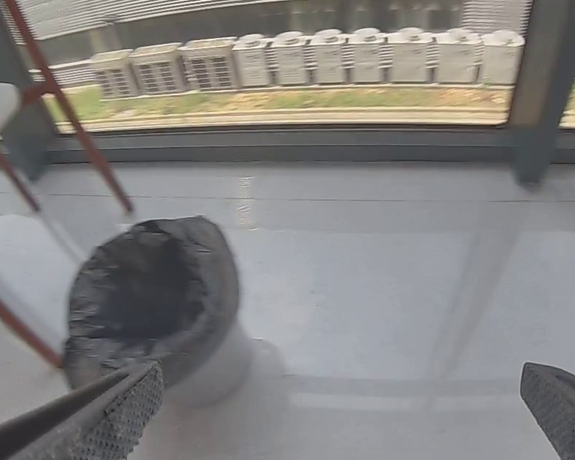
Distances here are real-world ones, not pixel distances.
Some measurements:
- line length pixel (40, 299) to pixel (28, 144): 57.8 cm
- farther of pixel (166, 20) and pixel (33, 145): pixel (33, 145)
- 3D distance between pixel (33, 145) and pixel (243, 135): 72.5 cm
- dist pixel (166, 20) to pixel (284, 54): 30.4 cm
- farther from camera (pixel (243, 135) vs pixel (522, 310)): pixel (243, 135)
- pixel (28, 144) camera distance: 110.3 cm
